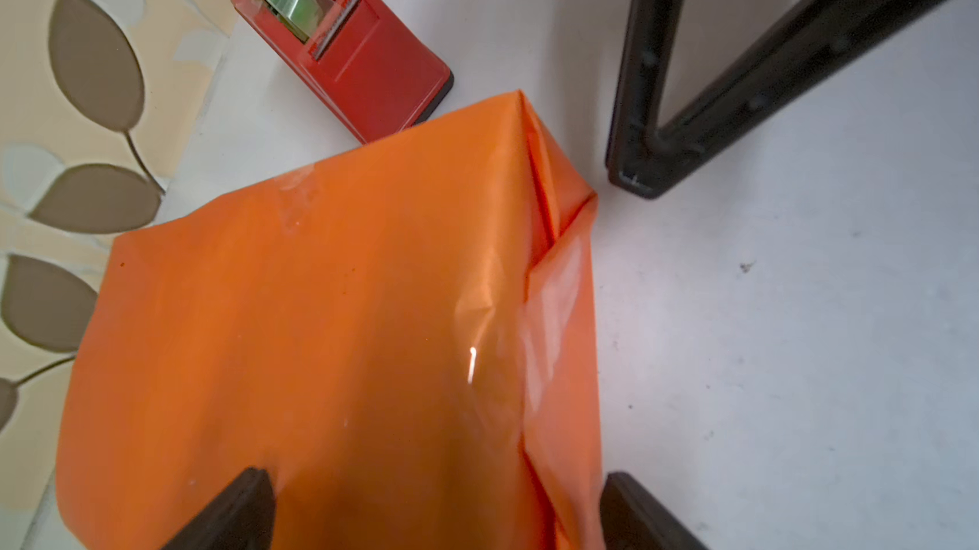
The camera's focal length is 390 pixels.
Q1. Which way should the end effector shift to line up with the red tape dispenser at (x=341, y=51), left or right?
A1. Pretty sure it's left.

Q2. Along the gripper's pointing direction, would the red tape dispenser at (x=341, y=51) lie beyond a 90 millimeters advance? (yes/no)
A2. Yes.

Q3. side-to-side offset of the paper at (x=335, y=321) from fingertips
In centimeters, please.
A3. Should be 2.7 centimeters to the left.

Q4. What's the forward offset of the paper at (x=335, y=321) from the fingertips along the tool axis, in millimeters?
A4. Around 26 millimeters to go.

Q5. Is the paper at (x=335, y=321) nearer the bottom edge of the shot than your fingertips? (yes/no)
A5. No.

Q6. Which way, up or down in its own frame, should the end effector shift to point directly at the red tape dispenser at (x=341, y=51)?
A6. It's up.

